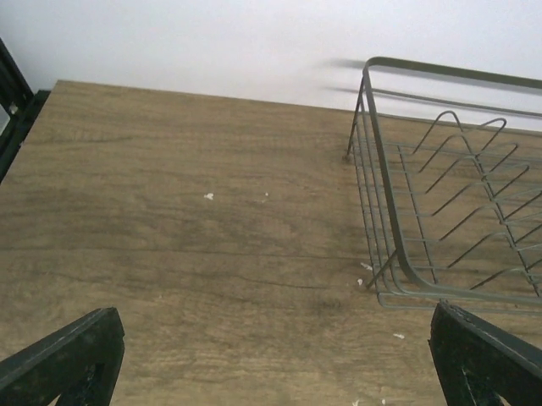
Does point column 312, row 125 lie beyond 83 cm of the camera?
No
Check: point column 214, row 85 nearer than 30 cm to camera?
No
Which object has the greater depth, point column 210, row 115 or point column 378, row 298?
point column 210, row 115
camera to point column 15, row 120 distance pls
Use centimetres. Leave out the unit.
41.6
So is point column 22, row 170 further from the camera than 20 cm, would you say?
Yes
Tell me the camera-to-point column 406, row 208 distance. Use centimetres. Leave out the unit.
39.1
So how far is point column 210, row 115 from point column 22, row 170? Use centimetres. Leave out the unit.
21.7
